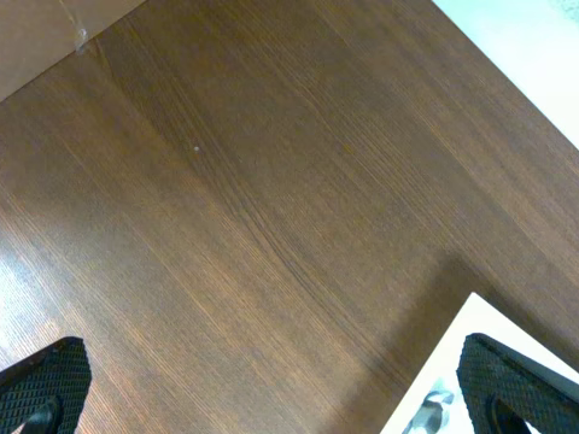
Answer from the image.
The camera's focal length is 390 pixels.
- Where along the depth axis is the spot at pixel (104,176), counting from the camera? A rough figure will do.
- 48 cm.
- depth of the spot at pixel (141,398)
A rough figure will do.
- 43 cm.
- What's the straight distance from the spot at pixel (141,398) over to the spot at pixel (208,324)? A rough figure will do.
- 11 cm.
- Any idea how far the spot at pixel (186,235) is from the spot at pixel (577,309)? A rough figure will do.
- 51 cm.
